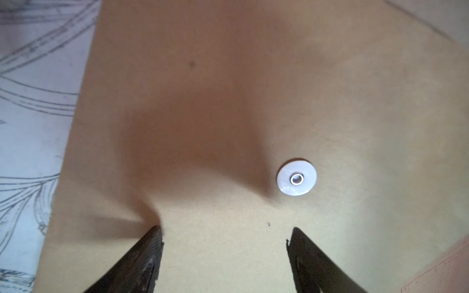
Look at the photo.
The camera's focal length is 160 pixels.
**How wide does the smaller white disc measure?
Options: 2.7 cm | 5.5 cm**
2.7 cm

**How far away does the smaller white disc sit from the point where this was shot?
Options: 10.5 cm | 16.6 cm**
10.5 cm

